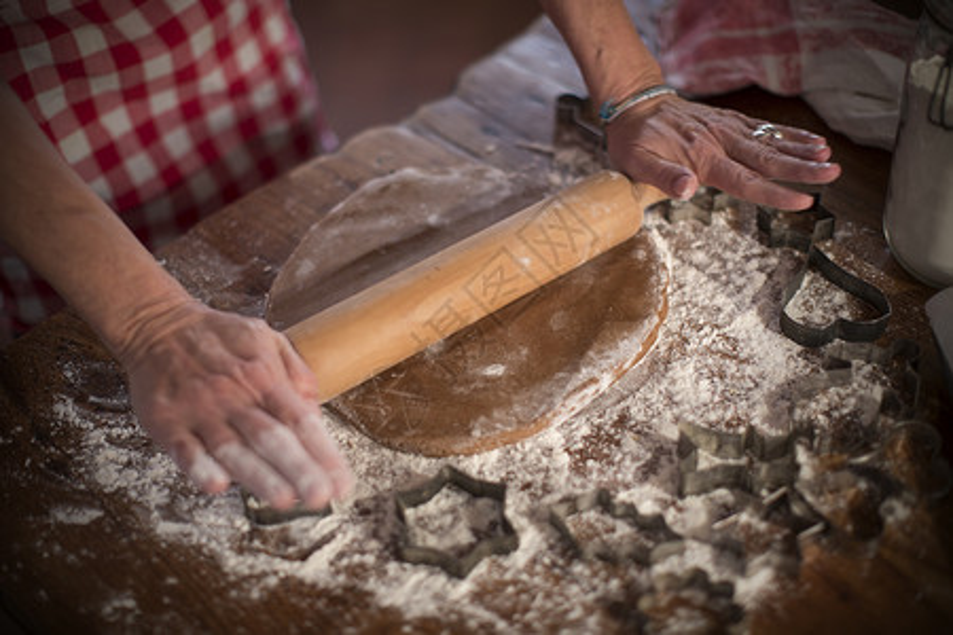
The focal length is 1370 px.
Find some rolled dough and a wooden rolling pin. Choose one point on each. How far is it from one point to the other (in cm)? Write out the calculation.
Rolled dough: at (494, 350), depth ≈ 92.7 cm
Wooden rolling pin: at (469, 282), depth ≈ 92.0 cm
Gap in the image plane ≈ 4.9 cm
Depth gap = 92.7 - 92.0 = 0.7 cm
Total distance = √(gap in the image plane² + depth gap²) = √(4.9² + 0.7²) = 4.9 cm
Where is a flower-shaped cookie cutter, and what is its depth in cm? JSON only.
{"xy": [742, 456], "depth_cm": 87.9}
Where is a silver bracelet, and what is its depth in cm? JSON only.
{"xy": [632, 100], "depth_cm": 103.2}
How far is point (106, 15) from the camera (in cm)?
103.6
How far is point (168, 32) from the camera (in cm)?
107.4
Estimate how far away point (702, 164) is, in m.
0.980
